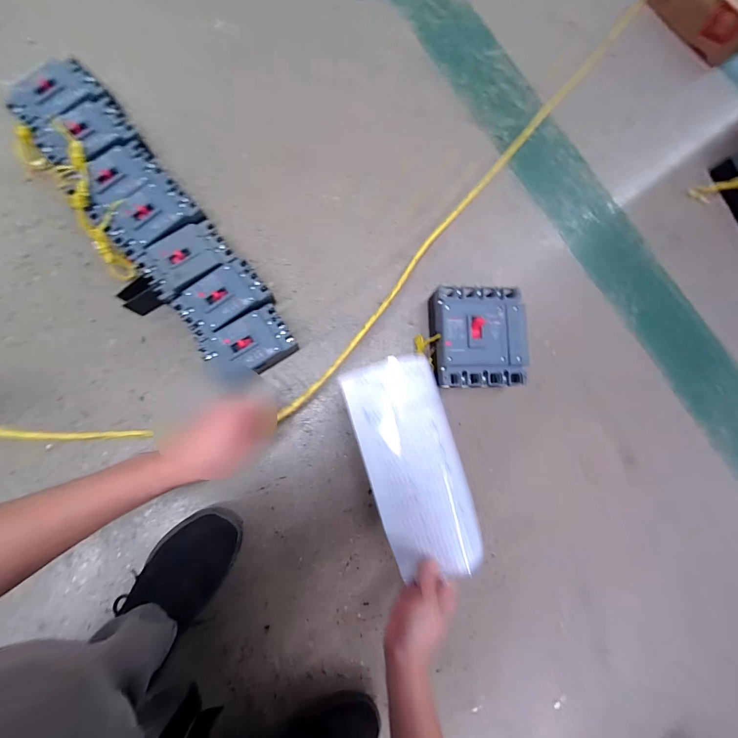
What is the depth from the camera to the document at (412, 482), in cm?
48.8
